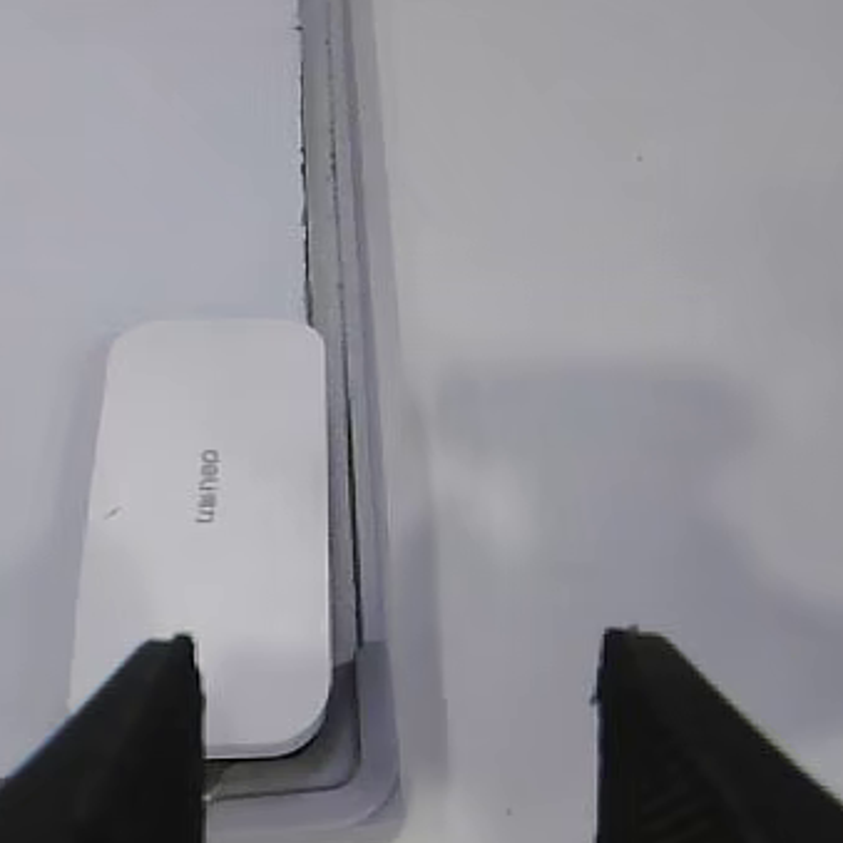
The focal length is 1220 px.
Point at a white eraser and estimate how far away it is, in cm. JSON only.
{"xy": [207, 543], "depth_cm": 30.0}
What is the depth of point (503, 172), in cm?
44.1
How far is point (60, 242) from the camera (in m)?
0.41
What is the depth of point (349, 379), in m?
0.37
